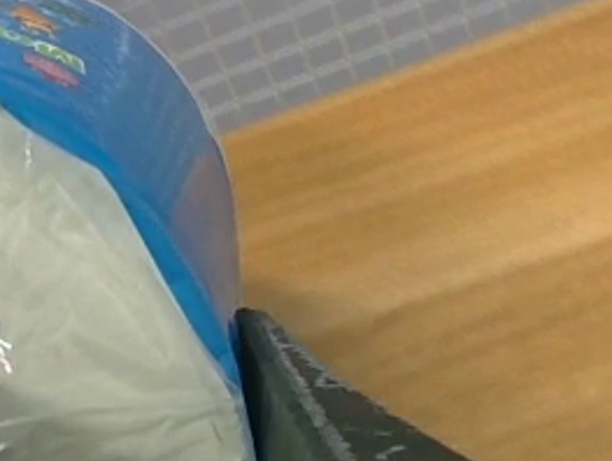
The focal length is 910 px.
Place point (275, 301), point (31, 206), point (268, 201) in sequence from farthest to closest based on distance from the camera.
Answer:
point (268, 201)
point (275, 301)
point (31, 206)

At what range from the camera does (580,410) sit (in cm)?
21.6

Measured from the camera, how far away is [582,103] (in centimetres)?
28.0

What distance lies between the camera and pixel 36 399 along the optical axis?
10.4 cm

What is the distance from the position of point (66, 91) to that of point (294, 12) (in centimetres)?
19.7

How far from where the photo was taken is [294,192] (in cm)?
28.5

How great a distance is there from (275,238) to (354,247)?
0.025 m

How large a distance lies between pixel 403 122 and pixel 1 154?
0.207m

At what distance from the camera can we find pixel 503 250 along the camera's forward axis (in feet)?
0.823

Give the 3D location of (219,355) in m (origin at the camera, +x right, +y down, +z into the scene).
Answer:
(-0.011, 0.015, 0.111)

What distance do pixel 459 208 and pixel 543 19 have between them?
85 mm

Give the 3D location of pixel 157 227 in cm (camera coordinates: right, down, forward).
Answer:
(-1.8, 0.0, 10.7)

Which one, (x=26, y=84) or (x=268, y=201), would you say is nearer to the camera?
(x=26, y=84)

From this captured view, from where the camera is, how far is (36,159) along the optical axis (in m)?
0.101

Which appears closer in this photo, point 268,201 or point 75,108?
point 75,108

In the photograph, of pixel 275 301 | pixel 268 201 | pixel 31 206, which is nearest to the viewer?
pixel 31 206

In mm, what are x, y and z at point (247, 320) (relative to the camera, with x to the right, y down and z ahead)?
(-9, 13, 137)

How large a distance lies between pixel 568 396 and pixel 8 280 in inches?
6.02

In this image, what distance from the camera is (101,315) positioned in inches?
4.15

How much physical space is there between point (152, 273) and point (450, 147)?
0.187 m

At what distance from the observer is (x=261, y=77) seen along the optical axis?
0.308 meters

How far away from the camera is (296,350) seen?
0.124 metres

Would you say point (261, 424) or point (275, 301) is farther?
point (275, 301)
